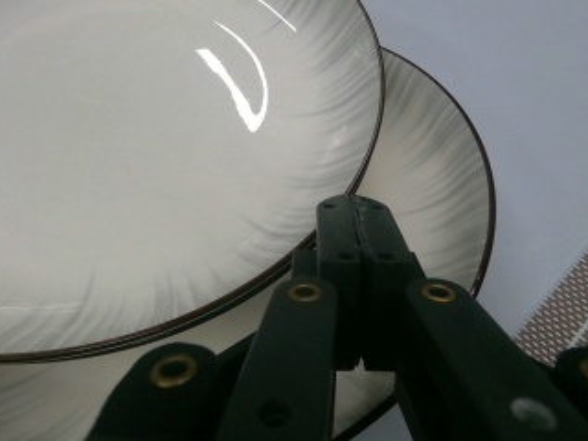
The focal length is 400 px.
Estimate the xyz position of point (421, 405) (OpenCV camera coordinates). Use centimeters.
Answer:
(2.1, 3.0, 6.4)

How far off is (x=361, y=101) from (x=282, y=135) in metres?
0.037

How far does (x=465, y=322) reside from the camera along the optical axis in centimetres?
6.1

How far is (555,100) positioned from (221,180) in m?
0.154

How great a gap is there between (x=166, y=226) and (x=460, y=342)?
4.72 inches

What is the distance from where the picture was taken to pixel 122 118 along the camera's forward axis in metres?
0.190

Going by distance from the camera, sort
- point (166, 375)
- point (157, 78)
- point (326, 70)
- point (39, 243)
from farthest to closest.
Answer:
point (157, 78)
point (326, 70)
point (39, 243)
point (166, 375)

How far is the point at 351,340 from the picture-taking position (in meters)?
0.078

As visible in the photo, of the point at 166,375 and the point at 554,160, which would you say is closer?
the point at 166,375

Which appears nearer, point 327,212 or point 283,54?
point 327,212

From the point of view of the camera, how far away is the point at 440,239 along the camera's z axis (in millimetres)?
120

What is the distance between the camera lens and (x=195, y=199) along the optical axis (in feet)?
0.526

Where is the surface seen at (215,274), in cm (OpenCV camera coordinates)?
(-2.5, 1.8, 13.1)

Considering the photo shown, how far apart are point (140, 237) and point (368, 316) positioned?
4.04 inches

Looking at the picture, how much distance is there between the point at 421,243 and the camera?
0.122m

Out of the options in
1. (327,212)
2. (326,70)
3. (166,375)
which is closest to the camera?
(166,375)

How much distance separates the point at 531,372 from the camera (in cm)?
5.1

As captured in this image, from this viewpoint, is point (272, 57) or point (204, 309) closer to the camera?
point (204, 309)

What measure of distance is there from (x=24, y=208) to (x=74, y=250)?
39 mm

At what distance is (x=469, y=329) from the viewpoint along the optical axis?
0.195ft

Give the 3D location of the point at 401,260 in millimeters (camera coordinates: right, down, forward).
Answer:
(20, 7, 75)

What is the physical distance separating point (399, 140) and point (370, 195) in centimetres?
2.7

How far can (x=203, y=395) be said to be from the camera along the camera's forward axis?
0.054 metres
